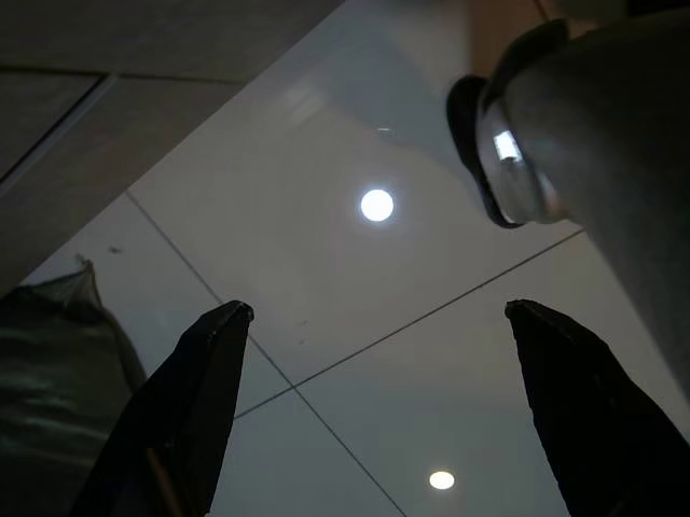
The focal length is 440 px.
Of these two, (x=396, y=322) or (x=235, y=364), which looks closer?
(x=235, y=364)

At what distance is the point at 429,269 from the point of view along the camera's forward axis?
660 mm

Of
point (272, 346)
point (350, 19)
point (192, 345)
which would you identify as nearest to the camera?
point (192, 345)

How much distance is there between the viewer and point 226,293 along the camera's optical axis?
2.373 feet

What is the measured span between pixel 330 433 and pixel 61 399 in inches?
16.94

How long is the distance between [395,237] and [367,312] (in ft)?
0.431

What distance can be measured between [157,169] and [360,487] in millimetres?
657

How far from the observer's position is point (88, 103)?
0.295 metres

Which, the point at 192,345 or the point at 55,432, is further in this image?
the point at 55,432

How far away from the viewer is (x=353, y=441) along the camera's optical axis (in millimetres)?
782

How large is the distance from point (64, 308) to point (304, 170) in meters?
0.483

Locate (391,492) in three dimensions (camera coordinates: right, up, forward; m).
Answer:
(0.076, -0.434, 0.810)

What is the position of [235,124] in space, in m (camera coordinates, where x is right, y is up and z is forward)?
(-0.163, 0.189, 0.624)

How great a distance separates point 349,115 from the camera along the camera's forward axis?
0.602 meters

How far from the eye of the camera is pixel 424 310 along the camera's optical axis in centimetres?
68.2

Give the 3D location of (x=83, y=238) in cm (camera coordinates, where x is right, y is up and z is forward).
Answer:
(-43.7, 3.1, 71.6)

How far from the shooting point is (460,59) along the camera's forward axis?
559 mm

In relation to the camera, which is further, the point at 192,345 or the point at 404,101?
the point at 404,101

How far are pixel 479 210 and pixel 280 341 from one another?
1.252ft

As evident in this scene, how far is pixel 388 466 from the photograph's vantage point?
791 millimetres

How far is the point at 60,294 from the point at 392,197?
22.61 inches

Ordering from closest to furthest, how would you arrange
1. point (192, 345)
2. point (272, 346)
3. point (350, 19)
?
point (192, 345), point (350, 19), point (272, 346)

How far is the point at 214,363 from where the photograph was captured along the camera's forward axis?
83 mm
